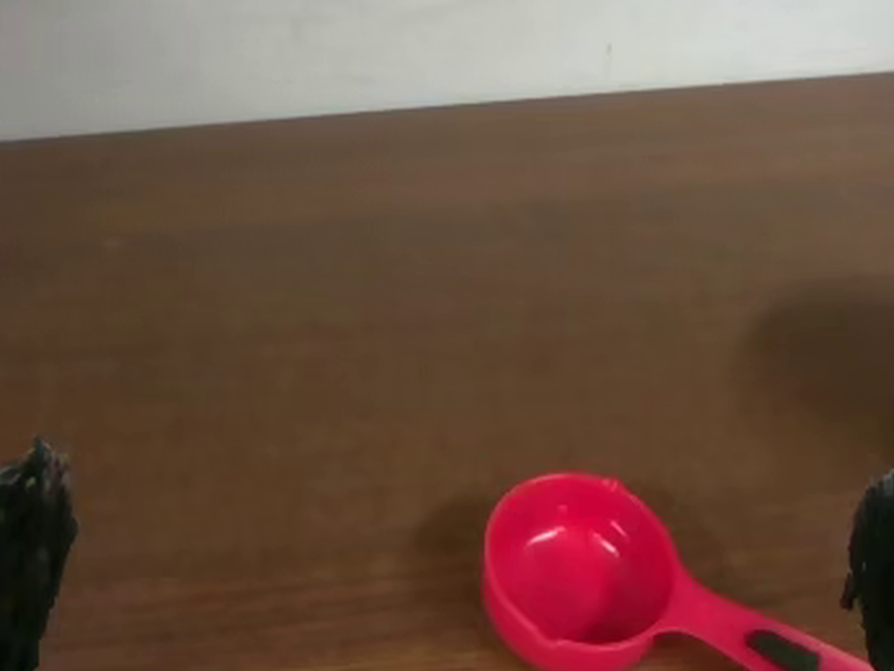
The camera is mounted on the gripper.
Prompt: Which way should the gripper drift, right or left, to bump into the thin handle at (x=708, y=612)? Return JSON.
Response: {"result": "right"}

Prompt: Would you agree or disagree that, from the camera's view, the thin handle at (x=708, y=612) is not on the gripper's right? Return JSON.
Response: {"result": "disagree"}

